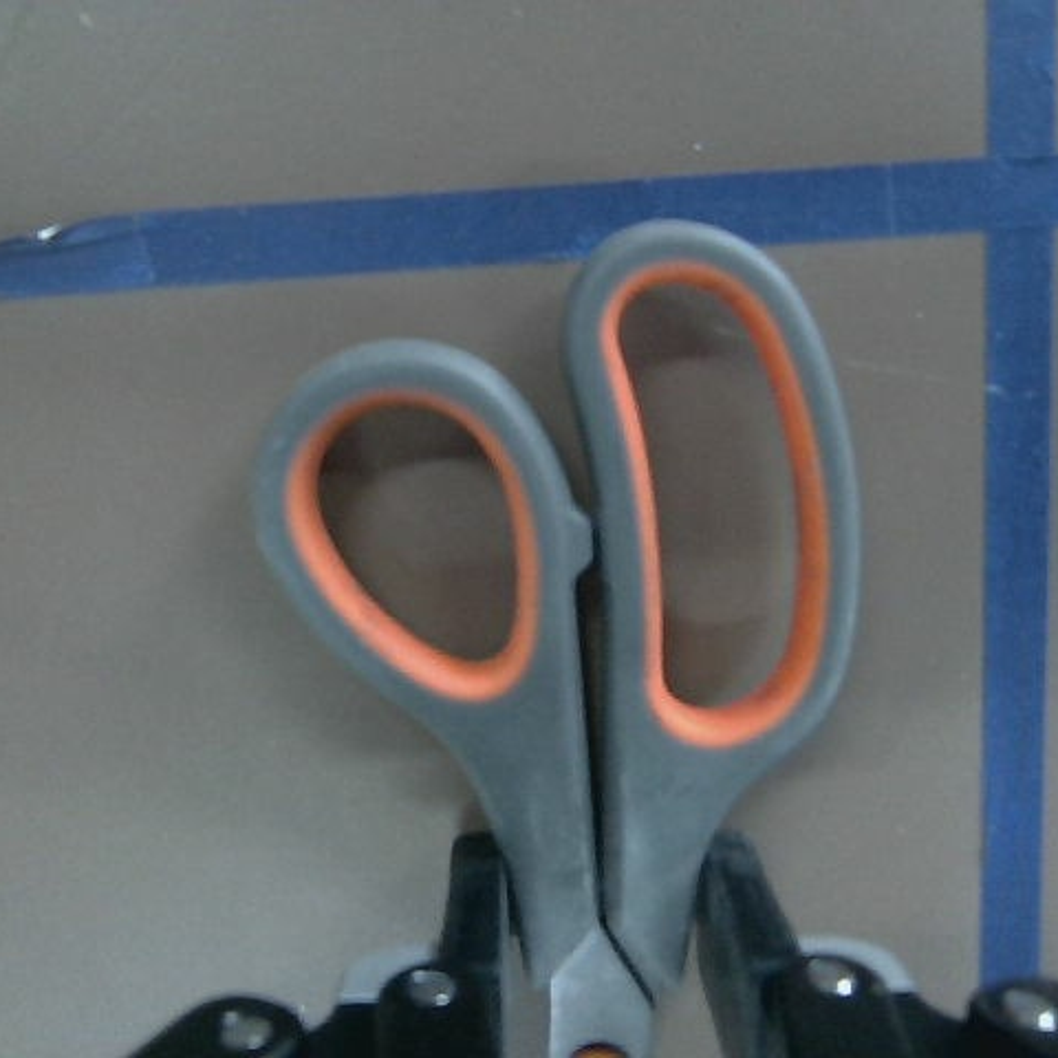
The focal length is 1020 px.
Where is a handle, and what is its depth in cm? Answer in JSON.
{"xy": [679, 759], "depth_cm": 14.0}
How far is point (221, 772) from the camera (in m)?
0.149
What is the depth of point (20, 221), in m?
0.136
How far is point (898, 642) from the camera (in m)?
0.153
